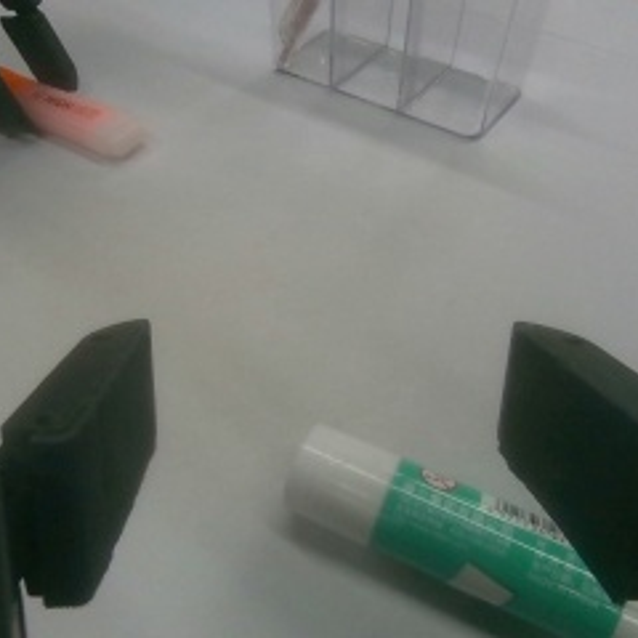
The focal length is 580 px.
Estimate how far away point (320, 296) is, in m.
0.222
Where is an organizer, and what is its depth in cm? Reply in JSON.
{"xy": [426, 57], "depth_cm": 26.4}
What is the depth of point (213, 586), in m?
0.157
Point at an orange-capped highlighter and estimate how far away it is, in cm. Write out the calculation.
Position in the image: (67, 115)
Edge pixels: (58, 136), (74, 96)
Size in the image = sqrt((74 - 58)**2 + (136 - 96)**2) = 43 px
Real size ~ 2.2 cm
Distance = focal length * real size / size in the image = 580 * 2.2 / 43 = 29.7 cm
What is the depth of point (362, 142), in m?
0.283
